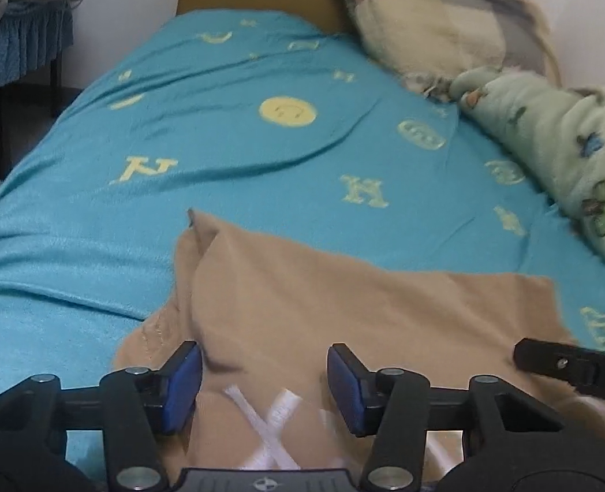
Is the surface at (x=481, y=421) at a shallower depth than the surface at (x=471, y=137)? Format: JSON Answer: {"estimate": true}
Please tell me whether the surface at (x=277, y=224) or the surface at (x=245, y=362) is farther from the camera. Format: JSON Answer: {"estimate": "surface at (x=277, y=224)"}
What's the camera's distance to the surface at (x=34, y=186) (millimeters)? A rough figure will do. Format: JSON Answer: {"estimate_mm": 277}
Order the surface at (x=501, y=476) and the surface at (x=556, y=190) by distance to the camera: which is closest? Format: JSON Answer: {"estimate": "surface at (x=501, y=476)"}
What's the as-the-crow-flies distance from the surface at (x=501, y=476) to the surface at (x=245, y=362) (millimeters)? A rough figure will do. Format: JSON Answer: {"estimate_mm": 107}
How distant is the surface at (x=471, y=137) from the surface at (x=481, y=421) (millimeters)? A rough figure will do. Format: JSON Answer: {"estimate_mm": 729}
